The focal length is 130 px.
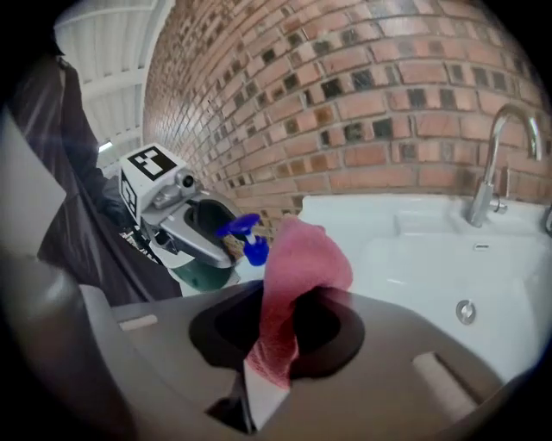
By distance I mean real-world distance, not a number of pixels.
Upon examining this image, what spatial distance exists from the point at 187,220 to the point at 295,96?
0.40 metres

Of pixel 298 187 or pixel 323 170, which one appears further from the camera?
pixel 298 187

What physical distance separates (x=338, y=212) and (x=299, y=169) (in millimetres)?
187

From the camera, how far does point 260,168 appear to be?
508mm

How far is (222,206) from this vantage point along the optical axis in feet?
0.61

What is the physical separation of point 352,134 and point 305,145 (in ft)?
0.44

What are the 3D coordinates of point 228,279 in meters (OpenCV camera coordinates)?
(-0.559, 0.709, 1.360)

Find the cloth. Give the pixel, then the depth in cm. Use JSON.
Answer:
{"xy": [304, 257], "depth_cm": 8.4}

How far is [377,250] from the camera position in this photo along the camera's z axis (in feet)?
0.77

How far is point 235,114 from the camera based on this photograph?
41.9cm

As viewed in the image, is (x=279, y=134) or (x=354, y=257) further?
(x=279, y=134)

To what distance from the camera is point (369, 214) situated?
32.2cm

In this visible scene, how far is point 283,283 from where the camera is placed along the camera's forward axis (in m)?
0.08

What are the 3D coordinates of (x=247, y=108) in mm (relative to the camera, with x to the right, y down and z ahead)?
(-107, -391, 378)

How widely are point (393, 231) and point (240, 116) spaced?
61.3 cm

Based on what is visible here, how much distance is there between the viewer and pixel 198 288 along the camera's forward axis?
1.19 meters

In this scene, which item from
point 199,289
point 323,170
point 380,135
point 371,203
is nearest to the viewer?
point 380,135

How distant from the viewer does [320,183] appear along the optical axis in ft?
1.31

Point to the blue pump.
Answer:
[255, 252]
